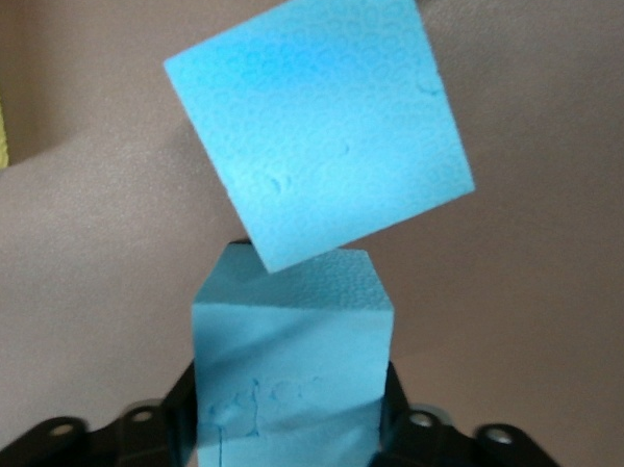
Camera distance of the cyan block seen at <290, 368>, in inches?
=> 4.7
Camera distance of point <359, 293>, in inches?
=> 5.0
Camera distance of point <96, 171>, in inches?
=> 6.4
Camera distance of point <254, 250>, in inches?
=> 6.4
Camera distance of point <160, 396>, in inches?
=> 7.5
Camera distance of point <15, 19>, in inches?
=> 5.8
